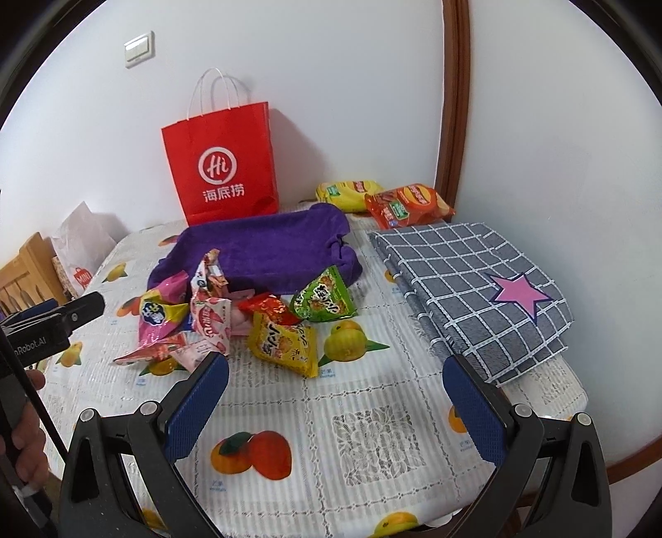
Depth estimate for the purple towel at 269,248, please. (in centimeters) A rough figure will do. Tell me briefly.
46cm from the camera.

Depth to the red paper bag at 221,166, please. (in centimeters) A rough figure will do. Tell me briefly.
45cm, roughly.

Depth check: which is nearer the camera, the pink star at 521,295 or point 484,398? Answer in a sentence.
The closer one is point 484,398.

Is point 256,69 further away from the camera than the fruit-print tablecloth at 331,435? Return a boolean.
true

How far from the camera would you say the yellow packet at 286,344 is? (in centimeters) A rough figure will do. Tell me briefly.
26cm, roughly.

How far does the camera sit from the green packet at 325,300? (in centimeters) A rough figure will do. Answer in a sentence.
I'd say 31cm.

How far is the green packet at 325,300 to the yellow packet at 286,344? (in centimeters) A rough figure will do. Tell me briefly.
Estimated: 8cm.

